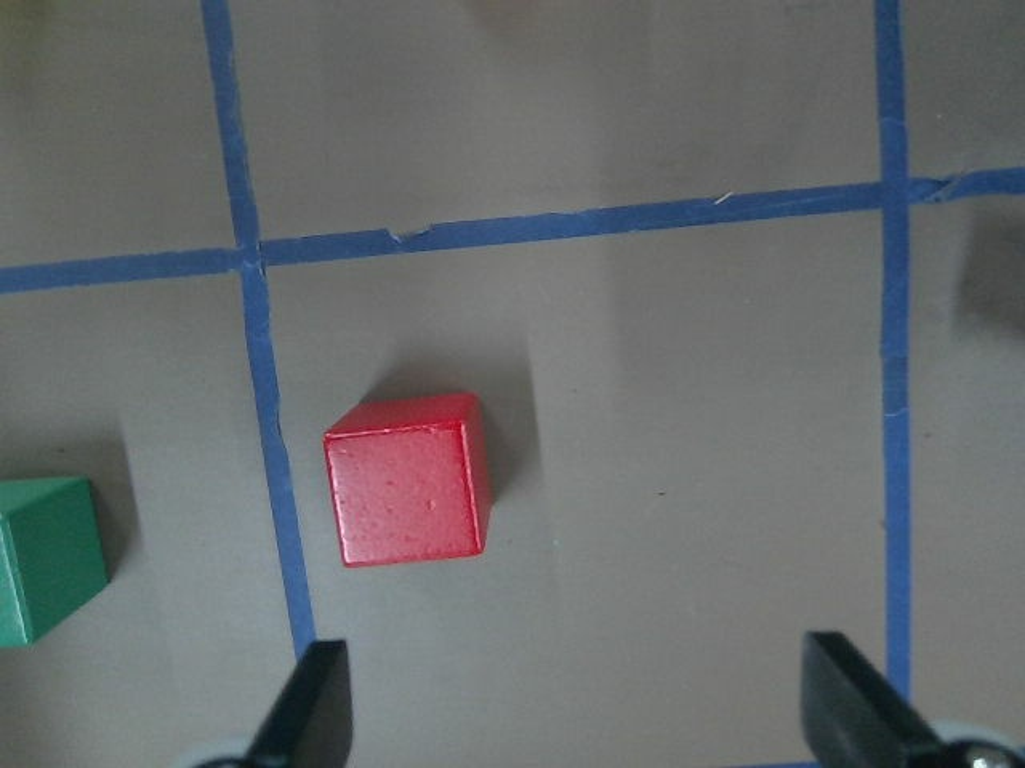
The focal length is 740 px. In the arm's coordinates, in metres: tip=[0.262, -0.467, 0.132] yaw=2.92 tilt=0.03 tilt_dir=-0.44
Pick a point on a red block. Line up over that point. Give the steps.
Red block: at (407, 472)
Going straight down, the gripper lands at: (557, 491)
Gap right in the picture ≈ -0.050 m
Gap up in the picture ≈ 0.019 m
Picture right, in the arm's axes = (cos(yaw), sin(yaw)) = (cos(2.92), sin(2.92)) = (-0.976, 0.220)
Picture up, in the arm's axes = (-sin(yaw), cos(yaw)) = (-0.220, -0.976)
Move = gap right × picture right + gap up × picture up = -0.050 × (-0.976, 0.220) + 0.019 × (-0.220, -0.976) = (0.045, -0.030) m
New position = tip + move = (0.262, -0.467) + (0.045, -0.030) = (0.307, -0.497) m
Distance to move = √(0.045² + (-0.030)²) = 0.054 m
Already lined up (within 0.02 m)? 0.054 ≥ 0.02, so no
